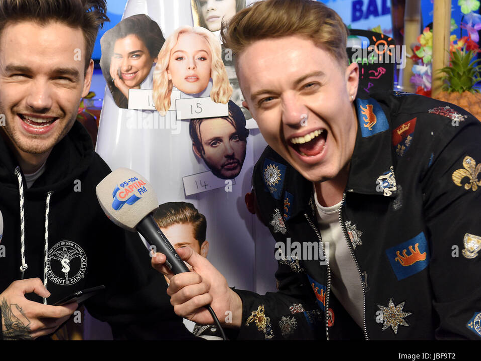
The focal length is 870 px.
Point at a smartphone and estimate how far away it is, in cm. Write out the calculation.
Location: (80, 295)
Endpoints: (53, 305), (105, 287)
Apparent size = sqrt((105 - 53)^2 + (305 - 287)^2) = 55 px
Physical size: about 6.9 cm
Distance from the camera = focal length * physical size / apparent size = 870 * 6.9 / 55 = 109.1 cm
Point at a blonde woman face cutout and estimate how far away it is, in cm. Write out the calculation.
Location: (190, 64)
Endpoints: (188, 93), (192, 33)
Apparent size = sqrt((192 - 188)^2 + (93 - 33)^2) = 60 px
Physical size: about 9.6 cm
Distance from the camera = focal length * physical size / apparent size = 870 * 9.6 / 60 = 139.2 cm
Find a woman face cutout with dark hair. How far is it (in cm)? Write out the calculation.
Location: (129, 55)
Endpoints: (115, 102), (143, 14)
Apparent size = sqrt((143 - 115)^2 + (102 - 14)^2) = 92 px
Physical size: about 14.9 cm
Distance from the camera = focal length * physical size / apparent size = 870 * 14.9 / 92 = 140.9 cm
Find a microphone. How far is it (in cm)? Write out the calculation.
Location: (138, 217)
Endpoints: (108, 174), (225, 339)
Apparent size = sqrt((225 - 108)^2 + (339 - 174)^2) = 202 px
Physical size: about 25.4 cm
Distance from the camera = focal length * physical size / apparent size = 870 * 25.4 / 202 = 109.4 cm
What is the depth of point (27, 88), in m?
1.199
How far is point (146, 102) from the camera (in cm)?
139.9
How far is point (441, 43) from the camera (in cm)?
154.4
